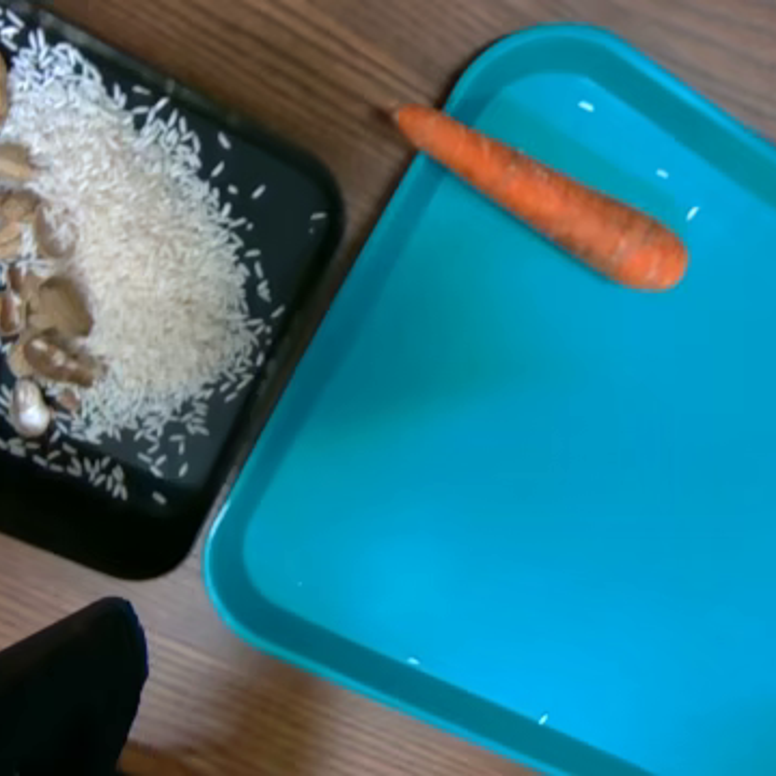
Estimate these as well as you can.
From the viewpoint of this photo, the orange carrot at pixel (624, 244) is 0.270 metres away.
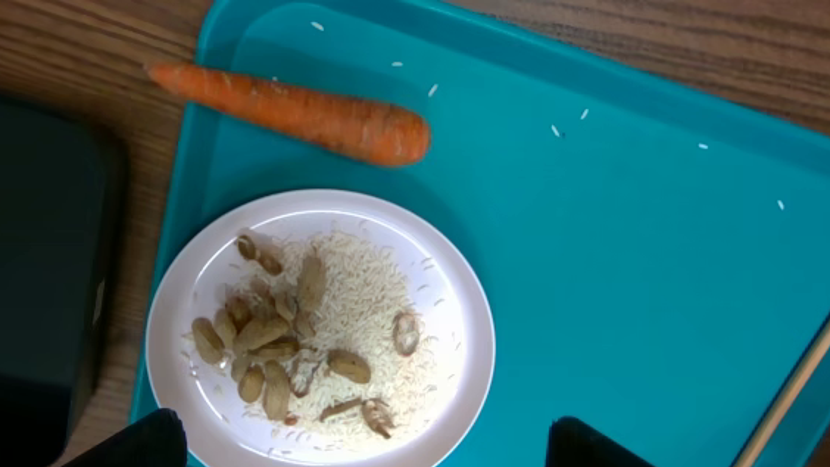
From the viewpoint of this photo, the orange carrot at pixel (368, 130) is 0.217 metres away.
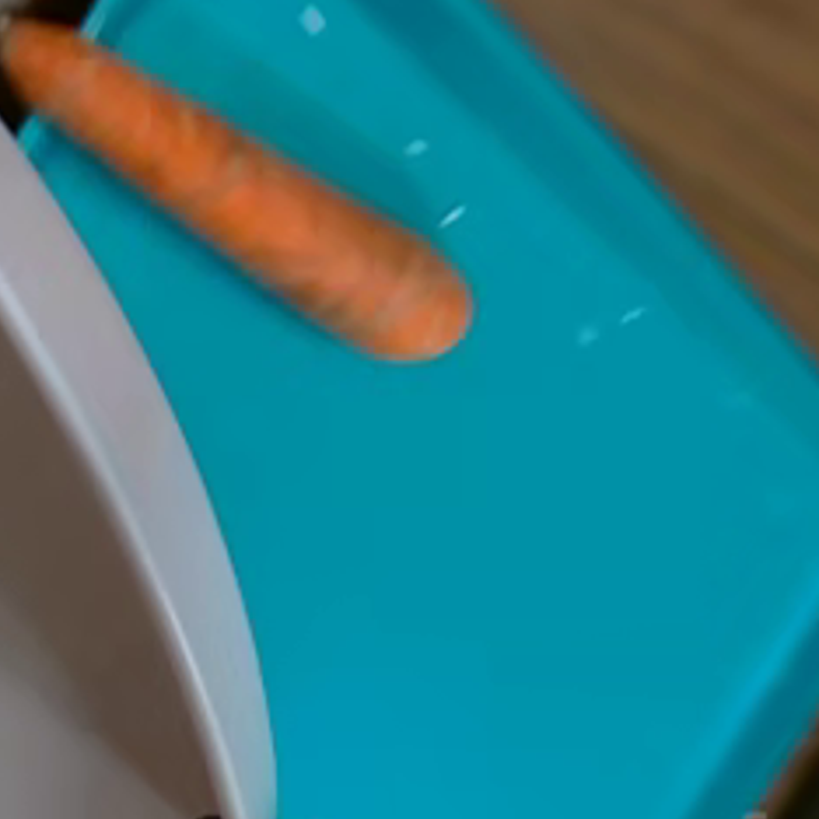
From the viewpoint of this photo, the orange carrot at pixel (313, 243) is 0.229 metres away.
